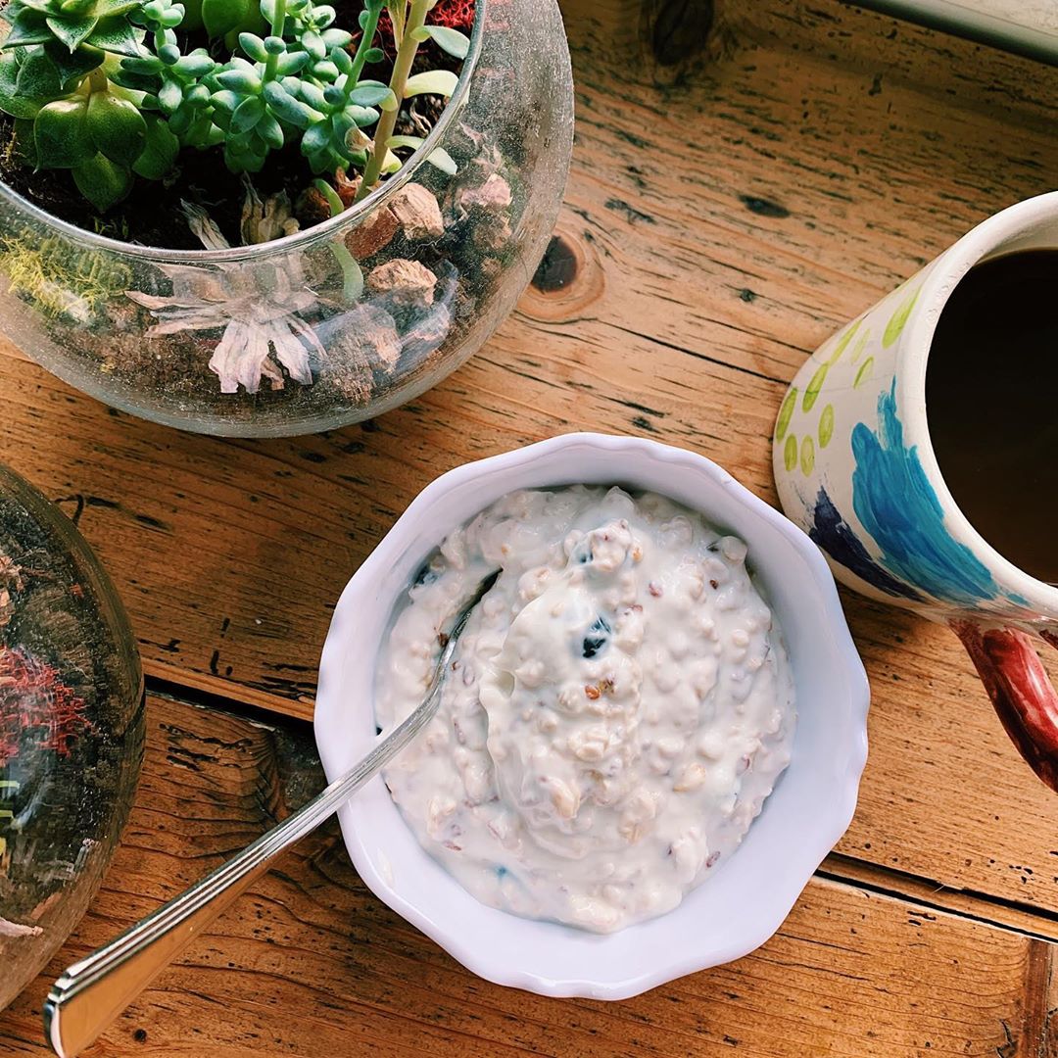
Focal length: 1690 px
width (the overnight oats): 10.8 cm
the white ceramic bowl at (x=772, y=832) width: 13.8 cm
